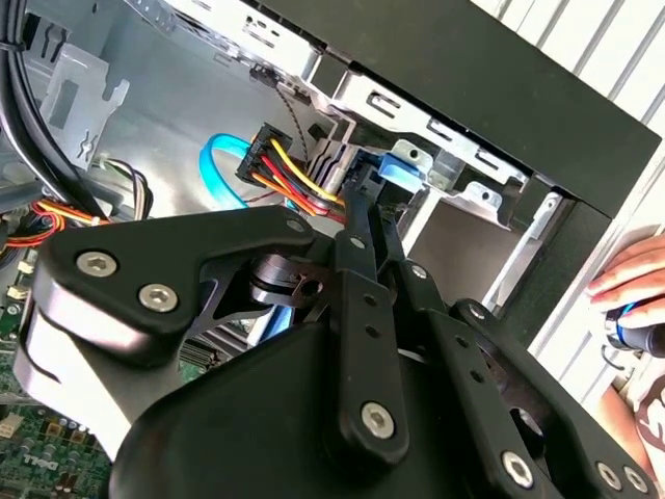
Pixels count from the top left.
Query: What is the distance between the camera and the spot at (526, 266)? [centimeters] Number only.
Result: 16.8
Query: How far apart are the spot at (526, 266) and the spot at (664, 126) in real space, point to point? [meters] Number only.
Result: 0.293
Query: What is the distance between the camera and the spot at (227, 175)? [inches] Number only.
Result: 12.1
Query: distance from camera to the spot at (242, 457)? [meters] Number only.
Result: 0.056
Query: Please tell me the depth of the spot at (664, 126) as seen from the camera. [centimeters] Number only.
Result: 34.7
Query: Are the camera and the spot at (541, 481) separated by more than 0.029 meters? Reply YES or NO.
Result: YES
